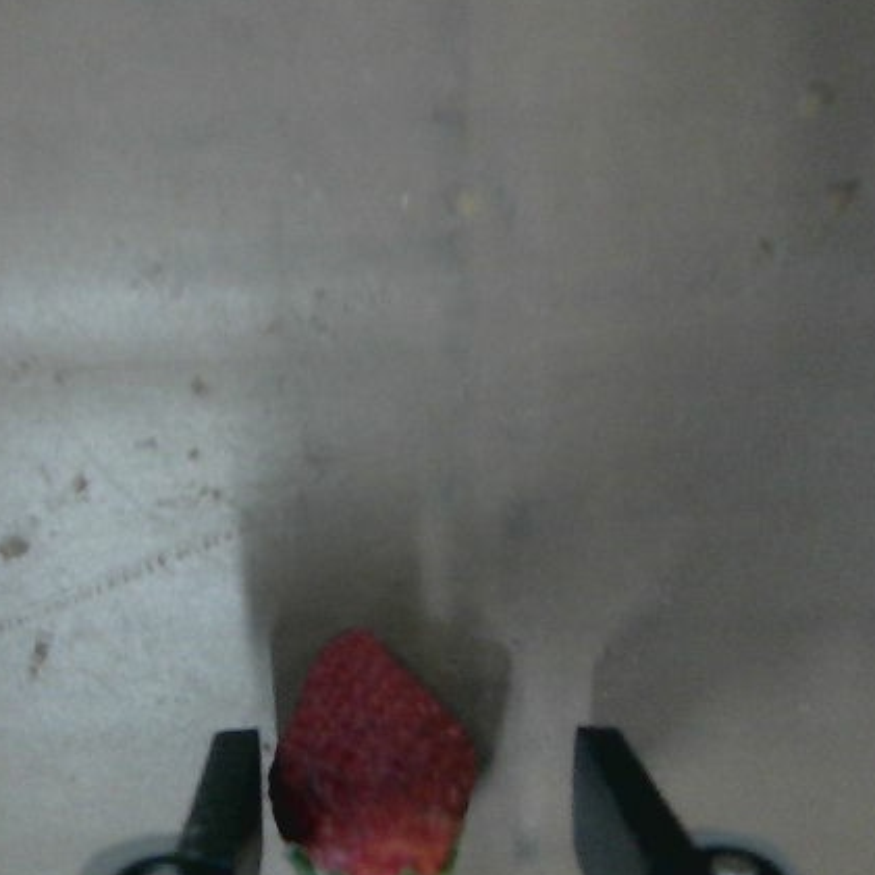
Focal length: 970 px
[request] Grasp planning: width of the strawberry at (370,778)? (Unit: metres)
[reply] 0.032 m
